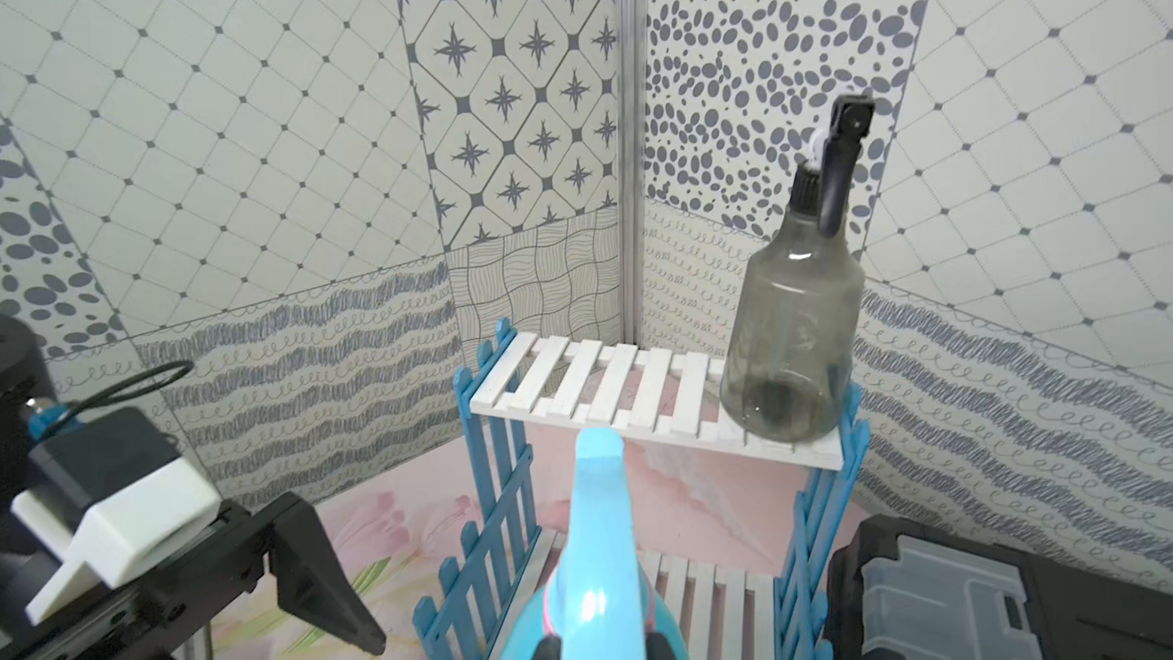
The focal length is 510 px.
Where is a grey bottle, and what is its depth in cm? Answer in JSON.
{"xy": [791, 346], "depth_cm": 31.3}
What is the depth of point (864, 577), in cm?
38.6
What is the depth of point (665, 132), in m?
0.758
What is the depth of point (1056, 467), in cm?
49.1
